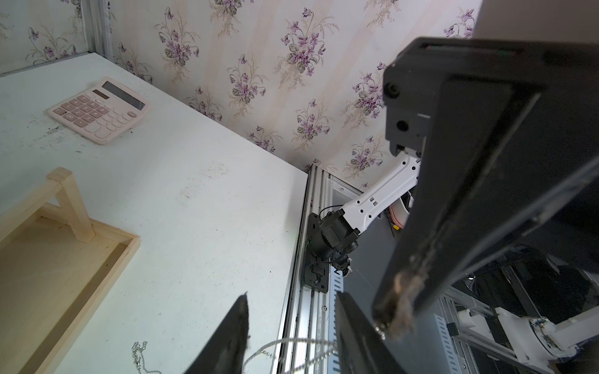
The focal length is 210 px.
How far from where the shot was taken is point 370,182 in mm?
793

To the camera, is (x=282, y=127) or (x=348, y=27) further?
(x=282, y=127)

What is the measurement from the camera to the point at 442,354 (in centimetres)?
55.0

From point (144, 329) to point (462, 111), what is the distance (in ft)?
1.422

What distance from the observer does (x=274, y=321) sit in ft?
1.331

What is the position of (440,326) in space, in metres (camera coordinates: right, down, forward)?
(0.418, 0.385, 0.605)

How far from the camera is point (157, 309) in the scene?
1.093 ft

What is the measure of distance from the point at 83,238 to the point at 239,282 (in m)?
0.259

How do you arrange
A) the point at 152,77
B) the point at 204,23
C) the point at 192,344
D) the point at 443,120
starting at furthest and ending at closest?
the point at 152,77
the point at 204,23
the point at 192,344
the point at 443,120

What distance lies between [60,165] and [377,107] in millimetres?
741

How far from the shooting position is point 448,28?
48.9cm

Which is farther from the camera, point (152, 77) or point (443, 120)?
point (152, 77)

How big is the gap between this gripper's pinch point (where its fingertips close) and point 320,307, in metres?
0.421

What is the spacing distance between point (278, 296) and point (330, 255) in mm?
148

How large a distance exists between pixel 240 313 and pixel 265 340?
0.372 m

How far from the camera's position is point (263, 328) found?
389mm

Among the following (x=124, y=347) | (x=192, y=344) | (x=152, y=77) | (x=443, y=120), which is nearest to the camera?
(x=443, y=120)

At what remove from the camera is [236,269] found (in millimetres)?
428

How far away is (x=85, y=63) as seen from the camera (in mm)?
549

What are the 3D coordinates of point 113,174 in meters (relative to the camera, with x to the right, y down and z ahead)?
(-0.365, -0.020, 0.420)

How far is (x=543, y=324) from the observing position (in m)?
0.683

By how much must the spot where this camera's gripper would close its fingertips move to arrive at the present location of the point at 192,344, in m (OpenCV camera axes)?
(-0.162, 0.184, 0.232)

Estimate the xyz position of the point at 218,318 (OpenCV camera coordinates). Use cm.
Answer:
(-13.3, 21.8, 36.3)

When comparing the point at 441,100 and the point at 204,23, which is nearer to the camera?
the point at 441,100

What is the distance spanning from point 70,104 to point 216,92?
34.1 cm

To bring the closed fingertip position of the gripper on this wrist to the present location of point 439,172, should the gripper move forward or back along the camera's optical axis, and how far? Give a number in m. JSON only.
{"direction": "back", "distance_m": 0.027}

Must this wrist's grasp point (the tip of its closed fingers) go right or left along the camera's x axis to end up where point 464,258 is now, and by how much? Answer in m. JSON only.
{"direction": "right", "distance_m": 0.048}
